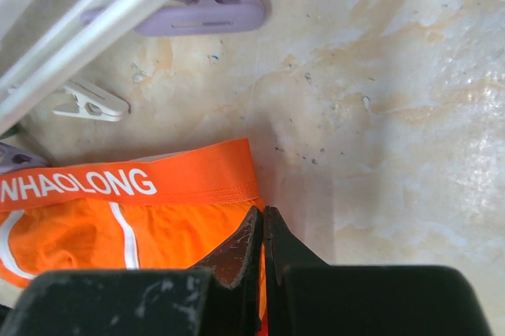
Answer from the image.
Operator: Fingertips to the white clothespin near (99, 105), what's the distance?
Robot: ~13.4 cm
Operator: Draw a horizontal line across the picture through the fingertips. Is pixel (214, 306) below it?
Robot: yes
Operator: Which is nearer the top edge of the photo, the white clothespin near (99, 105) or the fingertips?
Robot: the white clothespin near (99, 105)
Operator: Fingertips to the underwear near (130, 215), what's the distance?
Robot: ~11.4 cm
